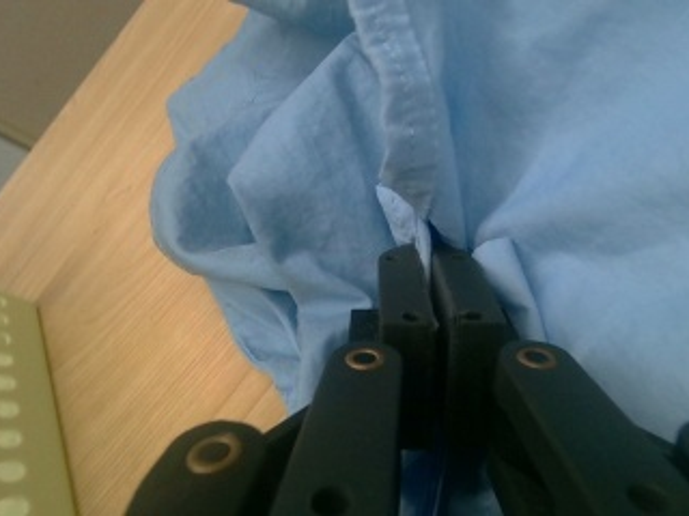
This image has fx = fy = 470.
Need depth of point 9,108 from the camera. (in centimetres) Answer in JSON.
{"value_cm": 124.4}
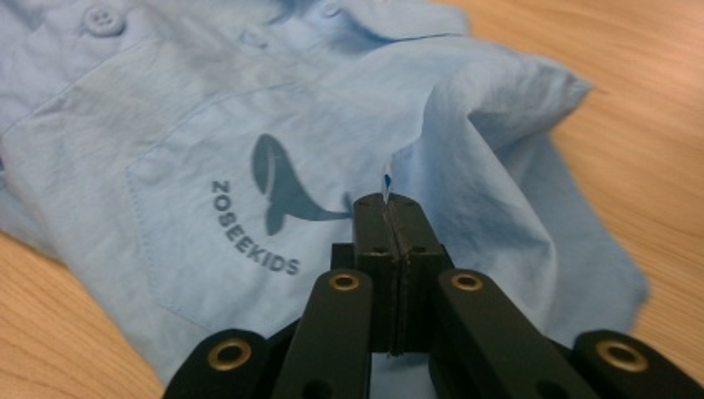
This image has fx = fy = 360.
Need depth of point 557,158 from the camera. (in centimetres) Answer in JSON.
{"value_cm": 18.5}
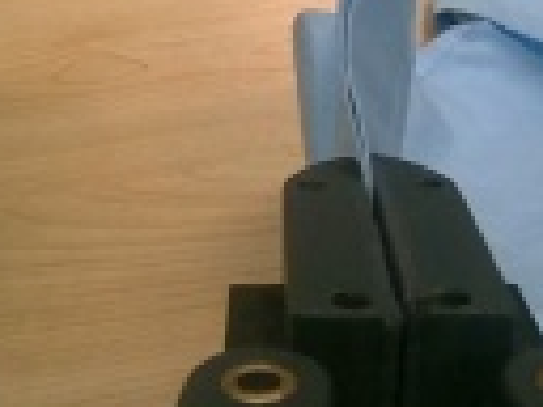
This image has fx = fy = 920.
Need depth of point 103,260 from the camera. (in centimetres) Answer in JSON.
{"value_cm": 25.1}
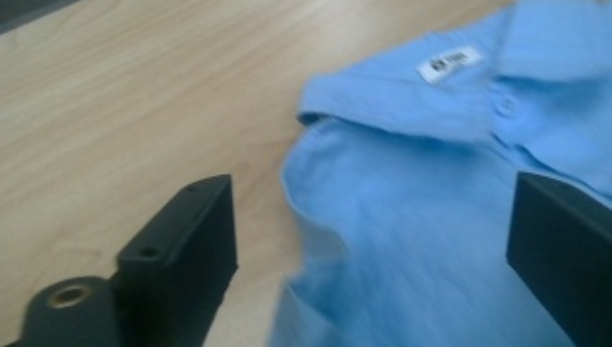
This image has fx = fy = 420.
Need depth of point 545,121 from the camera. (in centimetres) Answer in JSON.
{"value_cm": 17.6}
